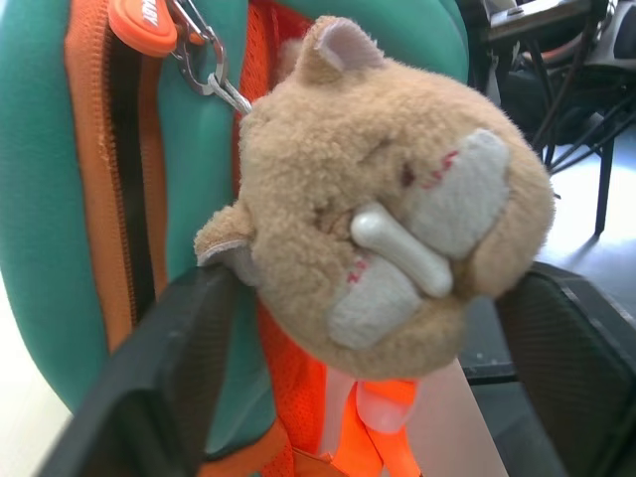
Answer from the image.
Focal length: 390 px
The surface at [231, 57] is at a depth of 3.5 inches.
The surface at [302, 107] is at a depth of 3.2 inches.
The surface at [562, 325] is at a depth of 2.7 inches.
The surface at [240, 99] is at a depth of 3.6 inches.
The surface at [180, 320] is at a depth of 2.6 inches.
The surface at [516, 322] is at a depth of 3.2 inches.
